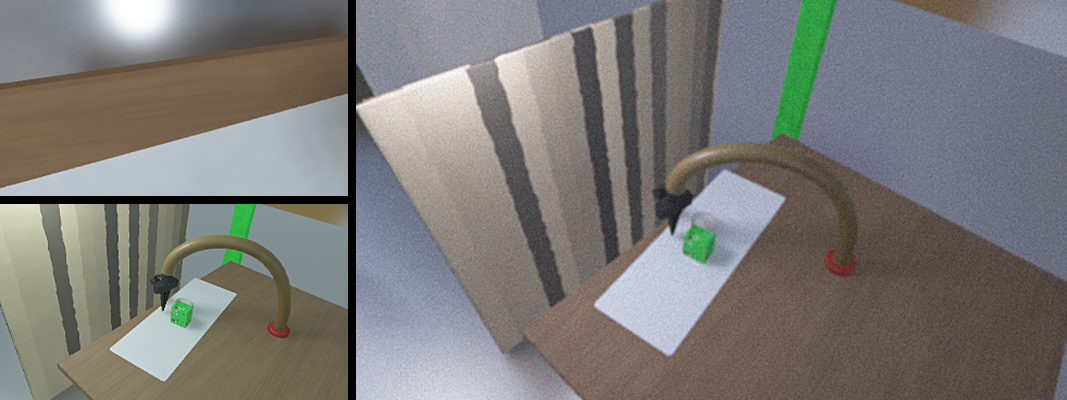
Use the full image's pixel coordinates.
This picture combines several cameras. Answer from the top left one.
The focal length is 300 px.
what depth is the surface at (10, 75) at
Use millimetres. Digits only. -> 760
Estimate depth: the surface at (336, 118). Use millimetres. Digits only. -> 102
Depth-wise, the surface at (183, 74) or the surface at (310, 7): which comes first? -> surface at (183, 74)
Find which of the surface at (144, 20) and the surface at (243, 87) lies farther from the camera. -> surface at (144, 20)
